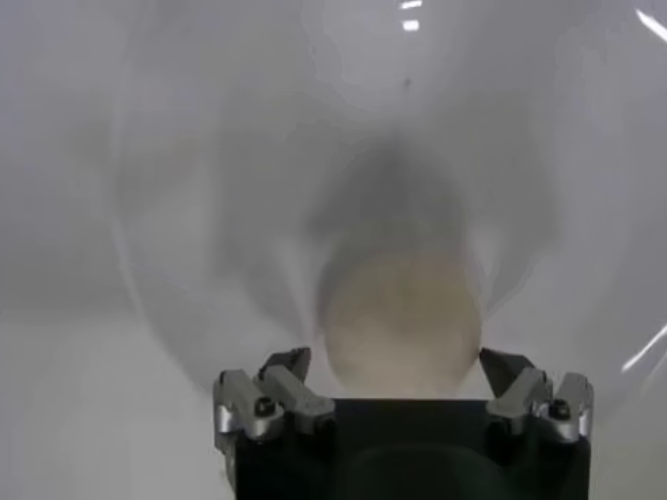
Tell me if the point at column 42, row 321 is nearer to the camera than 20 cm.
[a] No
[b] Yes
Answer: a
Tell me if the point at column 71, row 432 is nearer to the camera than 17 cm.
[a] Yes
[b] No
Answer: b
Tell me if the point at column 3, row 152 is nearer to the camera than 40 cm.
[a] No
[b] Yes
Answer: b
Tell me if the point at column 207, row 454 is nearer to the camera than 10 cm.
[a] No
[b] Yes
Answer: a
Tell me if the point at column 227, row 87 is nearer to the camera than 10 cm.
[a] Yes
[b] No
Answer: b
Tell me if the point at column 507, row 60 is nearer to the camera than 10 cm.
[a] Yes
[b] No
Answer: b
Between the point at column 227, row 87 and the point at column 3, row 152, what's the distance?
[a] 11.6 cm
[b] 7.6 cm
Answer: a
